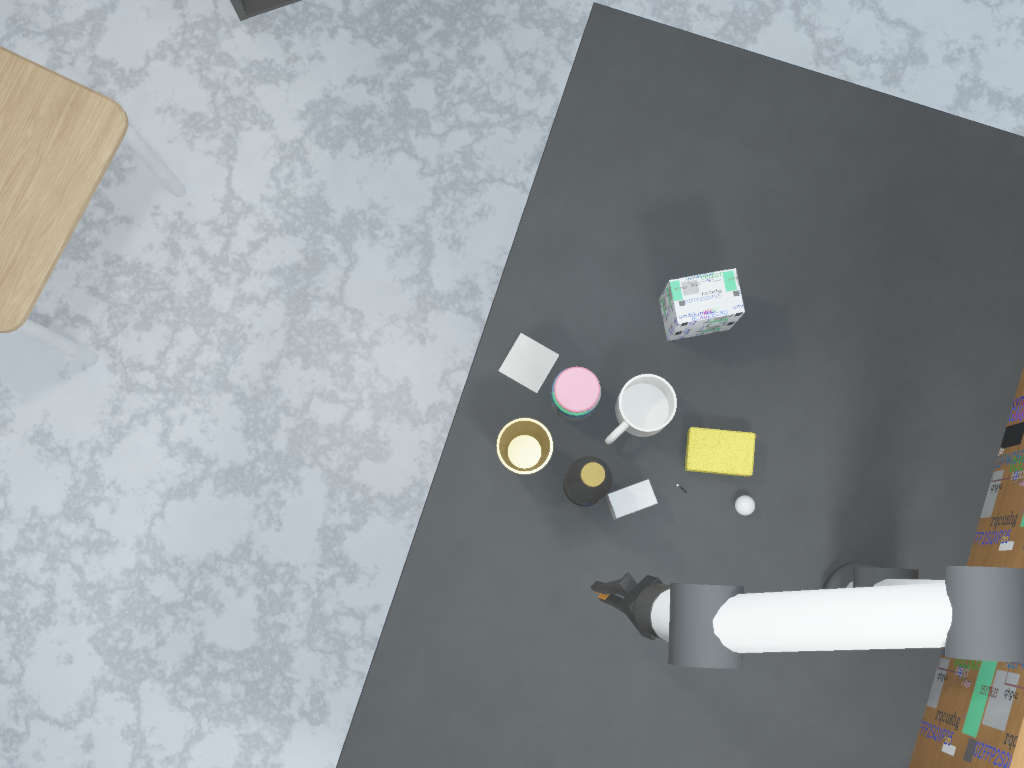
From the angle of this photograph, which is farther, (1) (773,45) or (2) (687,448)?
(1) (773,45)

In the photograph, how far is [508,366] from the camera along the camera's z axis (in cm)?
202.2

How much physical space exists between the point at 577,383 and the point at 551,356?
0.380 feet

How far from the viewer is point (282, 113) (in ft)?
9.441

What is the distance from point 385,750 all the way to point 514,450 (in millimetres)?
451

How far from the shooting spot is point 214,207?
2.853 meters

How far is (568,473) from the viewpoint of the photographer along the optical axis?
6.112 feet

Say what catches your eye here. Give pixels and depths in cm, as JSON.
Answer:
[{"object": "box", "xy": [701, 304], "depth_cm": 189.1}, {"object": "ball", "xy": [745, 505], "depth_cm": 197.0}]

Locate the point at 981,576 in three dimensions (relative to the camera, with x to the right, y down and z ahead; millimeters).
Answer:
(456, 187, 1377)

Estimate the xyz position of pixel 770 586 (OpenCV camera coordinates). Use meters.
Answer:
(0.361, 0.283, 1.983)

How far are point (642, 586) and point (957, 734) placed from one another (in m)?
0.465

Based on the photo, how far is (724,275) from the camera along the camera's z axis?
6.219 feet

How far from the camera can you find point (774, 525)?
6.542ft

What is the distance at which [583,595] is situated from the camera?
1983 mm

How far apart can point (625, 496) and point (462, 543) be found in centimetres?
24.1

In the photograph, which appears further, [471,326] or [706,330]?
[471,326]

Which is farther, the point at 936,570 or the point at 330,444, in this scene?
the point at 330,444

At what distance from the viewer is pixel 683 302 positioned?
1.891 meters
